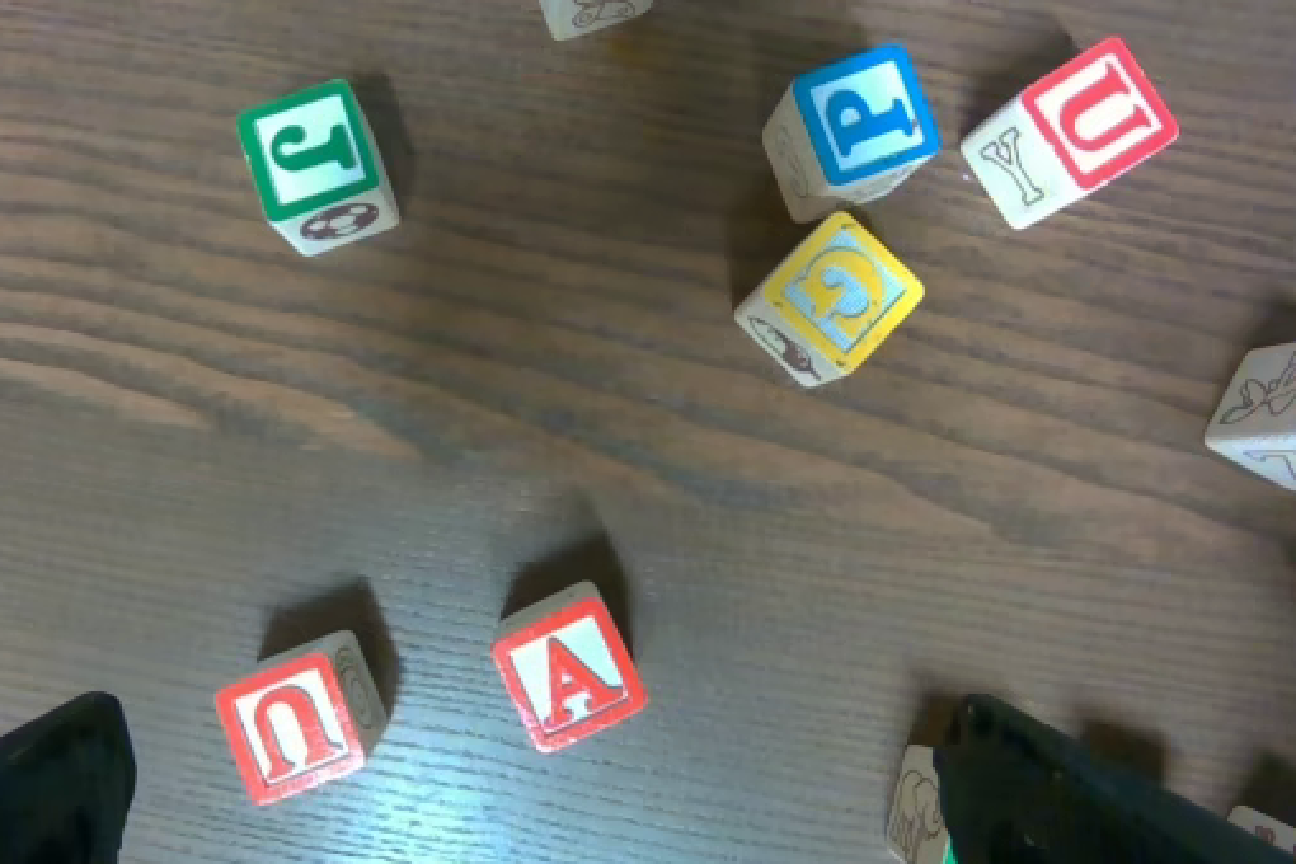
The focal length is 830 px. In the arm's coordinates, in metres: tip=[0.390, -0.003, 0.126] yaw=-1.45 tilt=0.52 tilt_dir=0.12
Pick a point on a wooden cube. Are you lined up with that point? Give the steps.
Wooden cube: pixel (303, 712)
Spot straight below the gripper: (522, 614)
Offset right in the image ≈ -0.052 m
Offset up in the image ≈ -0.024 m
Image right, in the arm's axes = (cos(yaw), sin(yaw)) = (cos(-1.45), sin(-1.45)) = (0.121, -0.993)
Image up, in the arm's axes = (-sin(yaw), cos(yaw)) = (0.993, 0.121)
Move = offset right × image right + offset up × image up = -0.052 × (0.121, -0.993) + (-0.024) × (0.993, 0.121) = (-0.030, 0.049) m
Target = tip + move = (0.390, -0.003) + (-0.030, 0.049) = (0.360, 0.046) m
Distance to move = √((-0.030)² + 0.049²) = 0.057 m
Lined up (within 0.02 m)? 0.057 ≥ 0.02, so no
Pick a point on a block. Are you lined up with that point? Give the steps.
Block: pixel (1088, 120)
Spot straight below the gripper: (522, 614)
Offset right in the image ≈ 0.139 m
Offset up in the image ≈ 0.121 m
Image right, in the arm's axes = (cos(yaw), sin(yaw)) = (cos(-1.45), sin(-1.45)) = (0.121, -0.993)
Image up, in the arm's axes = (-sin(yaw), cos(yaw)) = (0.993, 0.121)
Move = offset right × image right + offset up × image up = 0.139 × (0.121, -0.993) + 0.121 × (0.993, 0.121) = (0.137, -0.123) m
Target = tip + move = (0.390, -0.003) + (0.137, -0.123) = (0.527, -0.126) m
Distance to move = √(0.137² + (-0.123)²) = 0.184 m
Lined up (within 0.02 m)? 0.184 ≥ 0.02, so no
